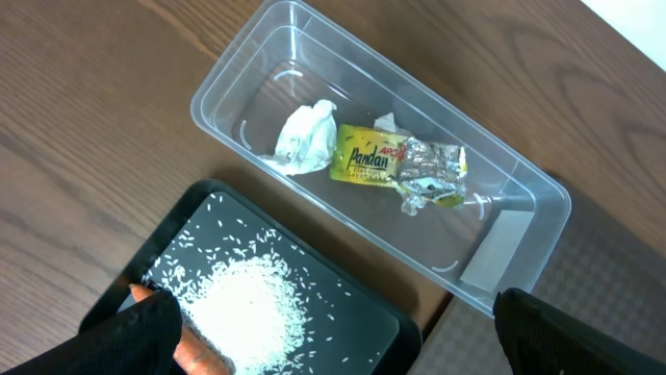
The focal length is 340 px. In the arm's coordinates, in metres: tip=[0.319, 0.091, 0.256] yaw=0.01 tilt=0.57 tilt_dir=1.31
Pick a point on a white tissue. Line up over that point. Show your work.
White tissue: at (306, 141)
Spot straight below the gripper: (291, 242)
Offset right in the picture ~ 0.011 m
Offset up in the picture ~ 0.099 m
Picture right, in the arm's axes = (cos(yaw), sin(yaw)) = (cos(0.01), sin(0.01)) = (1.000, 0.010)
Picture up, in the arm's axes = (-sin(yaw), cos(yaw)) = (-0.010, 1.000)
Move = offset right * picture right + offset up * picture up = 0.011 * (1.000, 0.010) + 0.099 * (-0.010, 1.000) = (0.010, 0.099) m
Goal = tip + move = (0.319, 0.091) + (0.010, 0.099) = (0.329, 0.190) m
Distance to move = sqrt(0.010**2 + 0.099**2) = 0.100 m
Lined up before the move (within 0.02 m)? 0.100 >= 0.02, so no
